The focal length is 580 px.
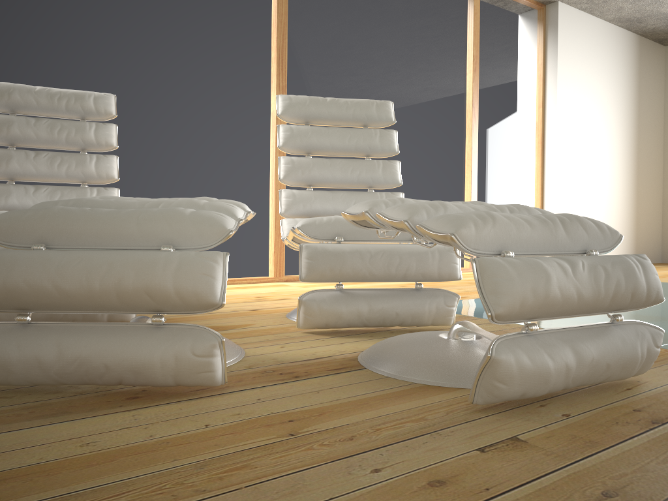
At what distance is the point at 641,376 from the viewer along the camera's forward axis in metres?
1.42

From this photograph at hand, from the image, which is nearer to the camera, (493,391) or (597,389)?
(493,391)

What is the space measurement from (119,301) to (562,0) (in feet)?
17.4

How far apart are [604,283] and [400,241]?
87 cm

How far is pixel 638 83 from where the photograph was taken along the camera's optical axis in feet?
20.3

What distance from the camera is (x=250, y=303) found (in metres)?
2.68

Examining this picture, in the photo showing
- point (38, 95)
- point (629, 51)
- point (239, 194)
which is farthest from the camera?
point (629, 51)

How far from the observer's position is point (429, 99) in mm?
4520

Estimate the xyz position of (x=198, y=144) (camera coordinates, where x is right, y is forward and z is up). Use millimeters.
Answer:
(-794, 3390, 520)

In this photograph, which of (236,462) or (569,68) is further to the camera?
(569,68)

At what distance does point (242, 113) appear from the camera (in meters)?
3.56

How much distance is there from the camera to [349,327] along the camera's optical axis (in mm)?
1944

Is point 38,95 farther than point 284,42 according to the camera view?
No

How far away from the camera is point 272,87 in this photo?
12.1 feet

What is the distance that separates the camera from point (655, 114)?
642cm

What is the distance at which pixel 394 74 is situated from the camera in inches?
169

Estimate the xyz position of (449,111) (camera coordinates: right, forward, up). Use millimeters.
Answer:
(927, 4657, 977)

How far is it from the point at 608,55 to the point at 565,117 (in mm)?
1032

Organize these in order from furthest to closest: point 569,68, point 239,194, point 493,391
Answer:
1. point 569,68
2. point 239,194
3. point 493,391

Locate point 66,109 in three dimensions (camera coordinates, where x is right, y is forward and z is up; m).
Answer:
(-1.19, 2.58, 0.55)

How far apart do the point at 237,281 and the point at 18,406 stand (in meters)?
2.41

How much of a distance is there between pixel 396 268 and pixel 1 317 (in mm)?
1258

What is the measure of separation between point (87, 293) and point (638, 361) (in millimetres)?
1191
